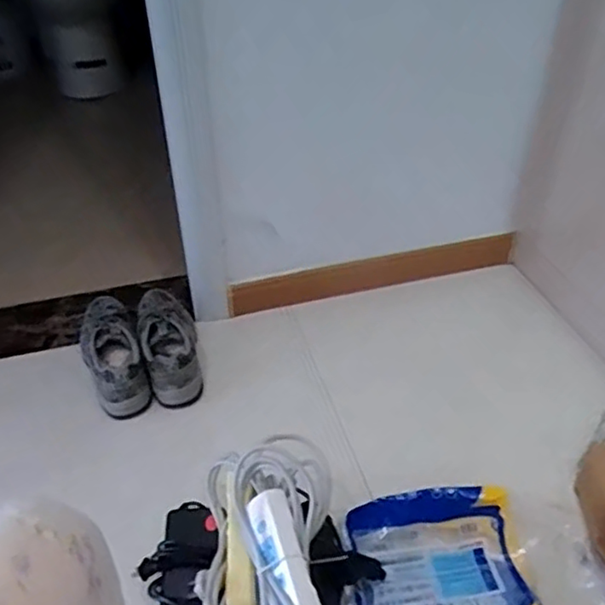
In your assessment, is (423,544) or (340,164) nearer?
(423,544)

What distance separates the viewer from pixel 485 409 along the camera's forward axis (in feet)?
3.97

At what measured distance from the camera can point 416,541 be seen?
2.841 feet

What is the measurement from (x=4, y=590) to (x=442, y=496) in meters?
0.64

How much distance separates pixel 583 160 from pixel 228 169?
2.068 ft

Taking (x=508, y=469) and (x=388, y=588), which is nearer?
(x=388, y=588)

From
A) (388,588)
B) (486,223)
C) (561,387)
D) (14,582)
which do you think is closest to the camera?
(14,582)

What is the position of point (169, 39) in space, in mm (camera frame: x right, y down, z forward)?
(-192, -381, 909)

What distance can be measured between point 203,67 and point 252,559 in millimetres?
715

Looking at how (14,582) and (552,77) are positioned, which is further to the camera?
(552,77)

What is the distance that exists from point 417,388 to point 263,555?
0.63 metres

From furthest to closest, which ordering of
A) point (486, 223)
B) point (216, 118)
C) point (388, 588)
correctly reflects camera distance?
point (486, 223), point (216, 118), point (388, 588)

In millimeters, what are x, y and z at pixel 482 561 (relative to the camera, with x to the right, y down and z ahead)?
(250, 360, 872)

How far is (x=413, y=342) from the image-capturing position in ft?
4.30

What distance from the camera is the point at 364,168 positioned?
1.25m

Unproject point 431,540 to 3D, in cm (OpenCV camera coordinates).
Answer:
(17.9, 33.0, 87.0)

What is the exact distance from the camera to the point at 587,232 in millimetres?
1157

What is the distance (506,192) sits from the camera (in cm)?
134.3

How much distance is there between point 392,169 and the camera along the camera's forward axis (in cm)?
127.0

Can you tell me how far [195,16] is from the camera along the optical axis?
0.92 metres

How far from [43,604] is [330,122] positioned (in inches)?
39.16

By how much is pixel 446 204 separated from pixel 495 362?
349 mm

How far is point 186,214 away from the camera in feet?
3.87
